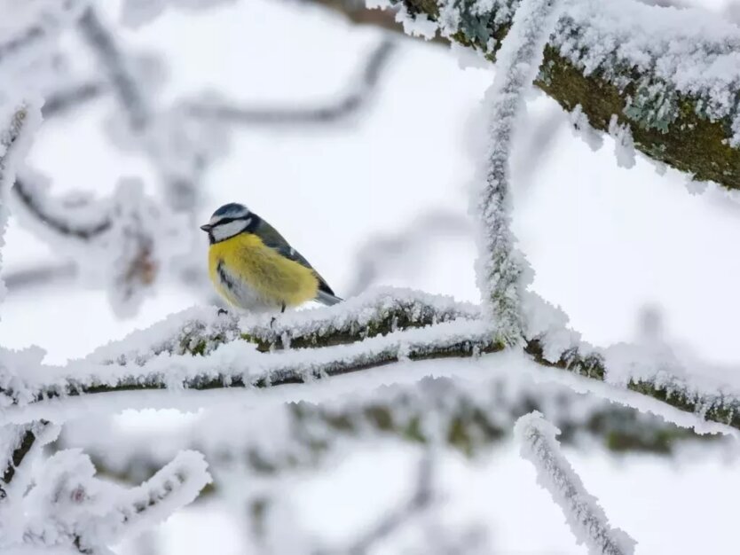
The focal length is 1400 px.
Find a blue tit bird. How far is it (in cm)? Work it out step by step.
Location: (259, 263)
Edges: (206, 224), (332, 304)
Apparent size = √((332 − 206)² + (304 − 224)²) = 149 px
True size ≈ 10.5 cm
Depth = focal length × true size ÷ apparent size = 1400 × 10.5 ÷ 149 = 98.7 cm
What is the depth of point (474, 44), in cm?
65.5
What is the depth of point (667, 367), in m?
0.572
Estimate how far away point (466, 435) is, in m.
0.898
